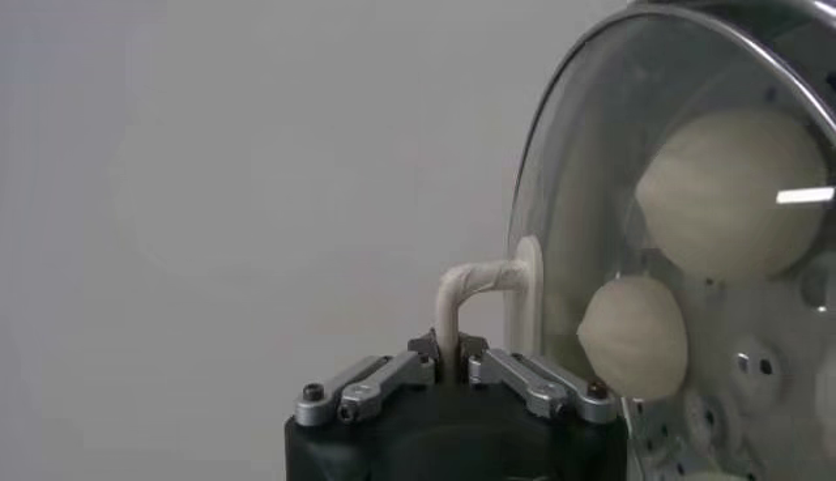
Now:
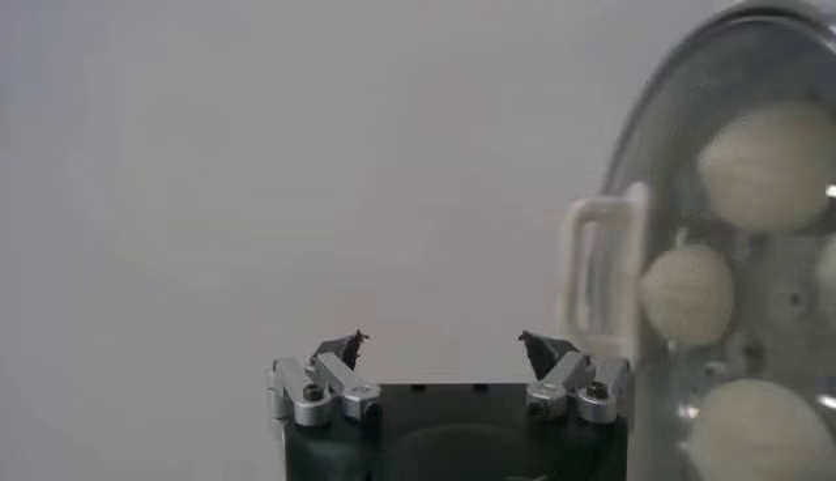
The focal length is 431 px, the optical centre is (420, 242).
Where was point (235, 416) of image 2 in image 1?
out of view
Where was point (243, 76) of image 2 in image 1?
[56, 106]
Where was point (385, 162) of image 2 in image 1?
[261, 191]
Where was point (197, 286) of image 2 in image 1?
[50, 376]
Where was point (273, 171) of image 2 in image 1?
[121, 222]
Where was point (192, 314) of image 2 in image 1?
[50, 410]
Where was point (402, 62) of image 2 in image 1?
[262, 66]
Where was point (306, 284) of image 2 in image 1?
[189, 349]
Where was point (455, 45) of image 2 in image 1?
[323, 38]
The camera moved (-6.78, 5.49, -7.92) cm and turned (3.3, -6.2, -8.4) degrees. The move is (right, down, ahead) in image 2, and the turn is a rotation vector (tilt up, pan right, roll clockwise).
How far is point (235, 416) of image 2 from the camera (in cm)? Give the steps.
In image 1: out of view, so can't triangulate
Estimated depth ≈ 57.8 cm
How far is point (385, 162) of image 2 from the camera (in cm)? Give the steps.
In image 1: (261, 191)
Lens distortion: small
With the camera's turn undone = (261, 191) rotated by (-3.3, 6.2, 8.4) degrees = (320, 199)
Disparity in x = 320 - 385 = -65 px
Pixels from centre = 320 - 420 = -100 px
Depth = (focal length × move right - pixels from centre × move ahead) / disparity = (431 × (-6.78) - (-100) × (-7.92)) / (-65) = (-2922.18 - 792) / (-65) = -3714.18 / (-65) = 57.1 cm
